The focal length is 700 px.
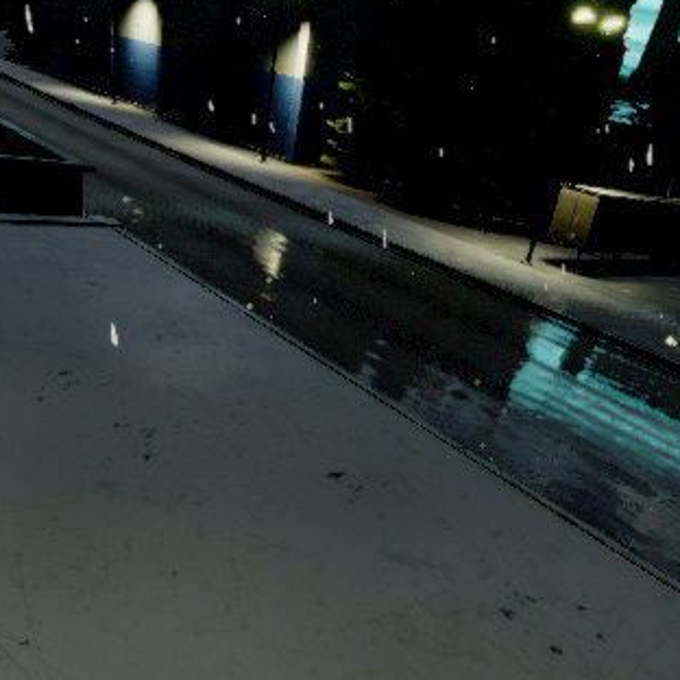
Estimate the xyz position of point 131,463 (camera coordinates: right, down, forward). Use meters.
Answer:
(-0.78, 0.48, 2.66)

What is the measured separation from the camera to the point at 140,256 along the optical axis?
214 inches

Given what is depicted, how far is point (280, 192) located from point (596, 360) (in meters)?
21.2

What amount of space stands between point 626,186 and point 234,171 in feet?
81.8

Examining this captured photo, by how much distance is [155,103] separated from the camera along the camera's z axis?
65234 mm

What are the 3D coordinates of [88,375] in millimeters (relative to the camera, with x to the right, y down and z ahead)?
(-1152, 189, 3327)

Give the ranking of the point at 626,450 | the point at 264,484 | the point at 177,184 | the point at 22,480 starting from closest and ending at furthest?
the point at 22,480
the point at 264,484
the point at 626,450
the point at 177,184

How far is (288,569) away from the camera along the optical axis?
2.19 meters

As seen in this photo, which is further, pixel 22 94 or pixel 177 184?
pixel 22 94

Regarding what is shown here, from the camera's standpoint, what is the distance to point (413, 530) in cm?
252

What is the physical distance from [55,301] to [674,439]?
594 inches

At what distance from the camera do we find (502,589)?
2.26 metres

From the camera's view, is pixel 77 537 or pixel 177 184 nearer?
pixel 77 537

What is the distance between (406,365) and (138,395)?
46.8 feet

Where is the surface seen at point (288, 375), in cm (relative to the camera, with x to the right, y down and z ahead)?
(-26, 21, 375)

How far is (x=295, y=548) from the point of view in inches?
90.8

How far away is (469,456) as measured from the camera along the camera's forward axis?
3180 mm

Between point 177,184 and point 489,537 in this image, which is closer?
point 489,537

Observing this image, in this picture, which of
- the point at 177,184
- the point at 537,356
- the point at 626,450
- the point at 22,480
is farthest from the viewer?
the point at 177,184

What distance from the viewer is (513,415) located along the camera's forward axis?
1536 centimetres

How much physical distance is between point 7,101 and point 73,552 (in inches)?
2269

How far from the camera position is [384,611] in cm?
206

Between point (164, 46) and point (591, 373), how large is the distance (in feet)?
180
